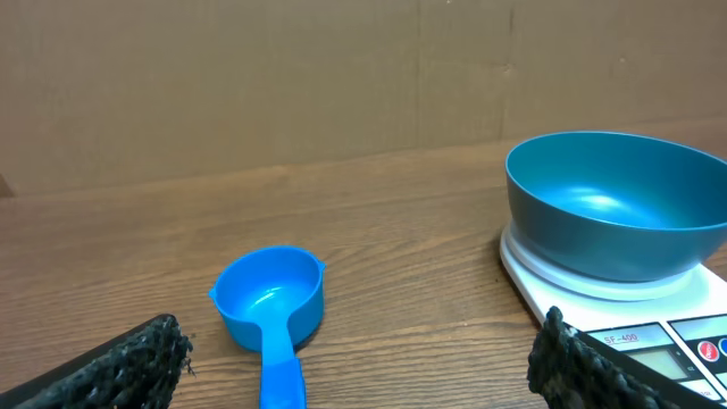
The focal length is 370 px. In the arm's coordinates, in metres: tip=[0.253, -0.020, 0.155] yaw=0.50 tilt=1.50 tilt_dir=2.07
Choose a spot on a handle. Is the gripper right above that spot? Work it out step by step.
Handle: pixel (281, 384)
Spot straight below the gripper: below the image
Error right in the image ≈ -0.055 m
Error up in the image ≈ 0.068 m
Image right, in the arm's axes = (cos(yaw), sin(yaw)) = (cos(0.50), sin(0.50)) = (0.878, 0.479)
Image up, in the arm's axes = (-sin(yaw), cos(yaw)) = (-0.479, 0.878)
Move = error right · image right + error up · image up = -0.055 · (0.878, 0.479) + 0.068 · (-0.479, 0.878) = (-0.081, 0.033) m
Target = tip + move = (0.253, -0.020) + (-0.081, 0.033) = (0.172, 0.013) m
Length of the move = √((-0.081)² + 0.033²) = 0.087 m
Lined up (within 0.02 m)? 0.087 ≥ 0.02, so no
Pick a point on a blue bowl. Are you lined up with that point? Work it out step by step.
Blue bowl: pixel (617, 194)
Spot straight below the gripper: below the image
Error right in the image ≈ 0.238 m
Error up in the image ≈ 0.246 m
Image right, in the arm's axes = (cos(yaw), sin(yaw)) = (cos(0.50), sin(0.50)) = (0.878, 0.479)
Image up, in the arm's axes = (-sin(yaw), cos(yaw)) = (-0.479, 0.878)
Move = error right · image right + error up · image up = 0.238 · (0.878, 0.479) + 0.246 · (-0.479, 0.878) = (0.091, 0.330) m
Target = tip + move = (0.253, -0.020) + (0.091, 0.330) = (0.344, 0.310) m
Length of the move = √(0.091² + 0.330²) = 0.342 m
Lined up (within 0.02 m)? 0.342 ≥ 0.02, so no
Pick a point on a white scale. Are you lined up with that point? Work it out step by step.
White scale: pixel (657, 318)
Spot straight below the gripper: below the image
Error right in the image ≈ 0.204 m
Error up in the image ≈ 0.122 m
Image right, in the arm's axes = (cos(yaw), sin(yaw)) = (cos(0.50), sin(0.50)) = (0.878, 0.479)
Image up, in the arm's axes = (-sin(yaw), cos(yaw)) = (-0.479, 0.878)
Move = error right · image right + error up · image up = 0.204 · (0.878, 0.479) + 0.122 · (-0.479, 0.878) = (0.121, 0.205) m
Target = tip + move = (0.253, -0.020) + (0.121, 0.205) = (0.374, 0.185) m
Length of the move = √(0.121² + 0.205²) = 0.238 m
Lined up (within 0.02 m)? 0.238 ≥ 0.02, so no
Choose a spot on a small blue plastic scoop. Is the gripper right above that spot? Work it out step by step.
Small blue plastic scoop: pixel (266, 293)
Spot straight below the gripper: below the image
Error right in the image ≈ -0.097 m
Error up in the image ≈ 0.182 m
Image right, in the arm's axes = (cos(yaw), sin(yaw)) = (cos(0.50), sin(0.50)) = (0.878, 0.479)
Image up, in the arm's axes = (-sin(yaw), cos(yaw)) = (-0.479, 0.878)
Move = error right · image right + error up · image up = -0.097 · (0.878, 0.479) + 0.182 · (-0.479, 0.878) = (-0.172, 0.113) m
Target = tip + move = (0.253, -0.020) + (-0.172, 0.113) = (0.081, 0.093) m
Length of the move = √((-0.172)² + 0.113²) = 0.206 m
Lined up (within 0.02 m)? 0.206 ≥ 0.02, so no
